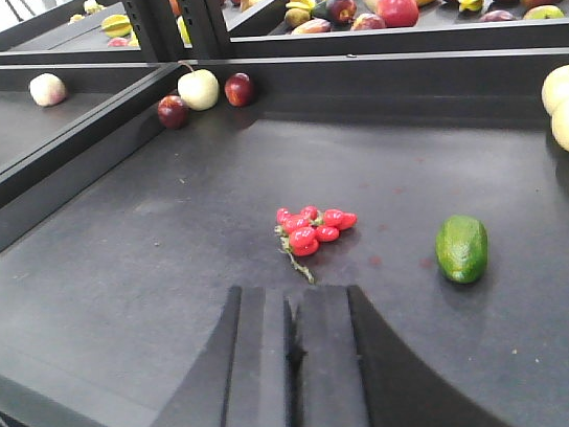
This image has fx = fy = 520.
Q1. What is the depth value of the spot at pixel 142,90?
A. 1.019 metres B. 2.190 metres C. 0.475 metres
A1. A. 1.019 metres

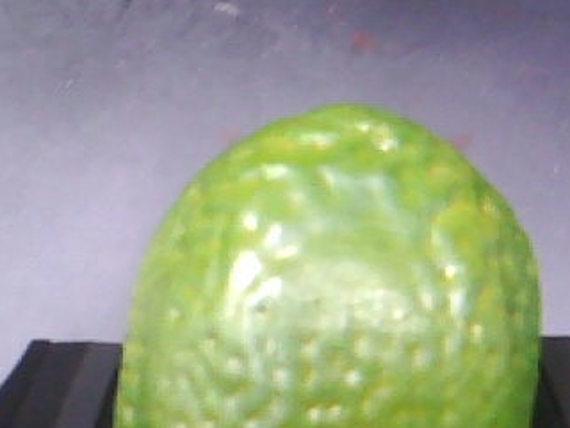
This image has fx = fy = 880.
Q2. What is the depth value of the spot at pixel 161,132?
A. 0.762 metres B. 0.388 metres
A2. B. 0.388 metres

